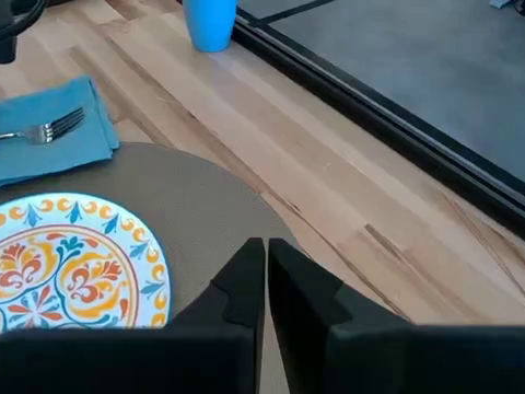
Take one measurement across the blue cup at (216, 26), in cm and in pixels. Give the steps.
Actual size ≈ 6.0 cm
Edge pixels: (187, 26), (232, 26)
Size in pixels = 232 - 187 = 45 px
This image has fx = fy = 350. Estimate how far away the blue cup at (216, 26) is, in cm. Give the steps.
Depth = focal length · actual size / size in pixels = 350 · 6.0 / 45 = 46.7 cm
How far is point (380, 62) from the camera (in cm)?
203.2
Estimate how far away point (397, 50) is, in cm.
211.5
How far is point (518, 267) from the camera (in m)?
0.303
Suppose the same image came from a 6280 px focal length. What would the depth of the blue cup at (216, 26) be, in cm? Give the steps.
Depth = focal length · actual size / size in pixels = 6280 · 6.0 / 45 = 837.3 cm
